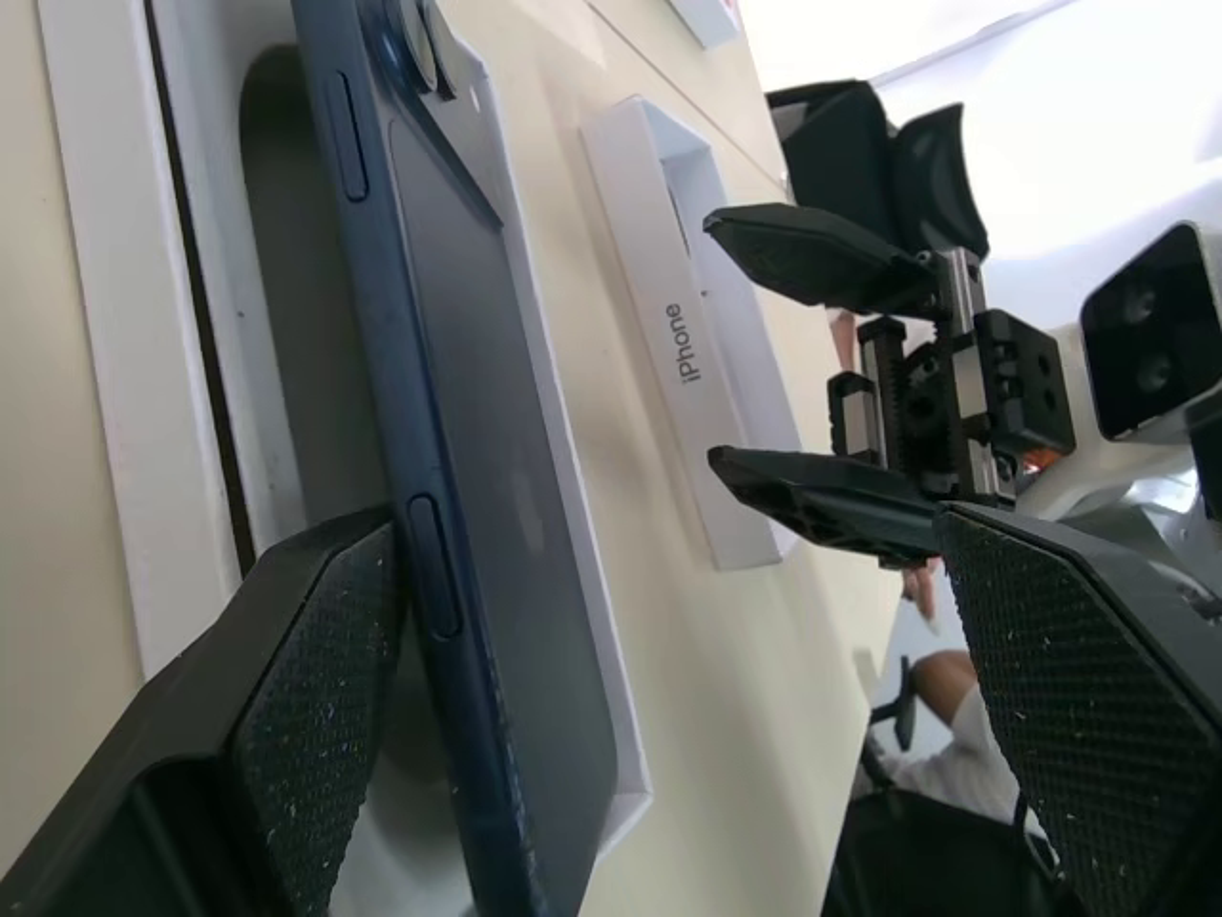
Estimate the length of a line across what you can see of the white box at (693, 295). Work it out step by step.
Real size ≈ 18.7 cm
Opposite edges: (633, 98), (776, 562)
Size in the image = √((776 − 633)² + (562 − 98)²) = 486 px
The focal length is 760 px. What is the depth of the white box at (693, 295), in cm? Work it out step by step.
Depth = focal length × real size ÷ size in the image = 760 × 18.7 ÷ 486 = 29.2 cm
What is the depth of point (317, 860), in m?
0.066
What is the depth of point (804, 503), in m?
0.172
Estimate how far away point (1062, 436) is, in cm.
19.6
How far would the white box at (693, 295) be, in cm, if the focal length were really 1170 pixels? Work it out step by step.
Depth = focal length × real size ÷ size in the image = 1170 × 18.7 ÷ 486 = 45.0 cm
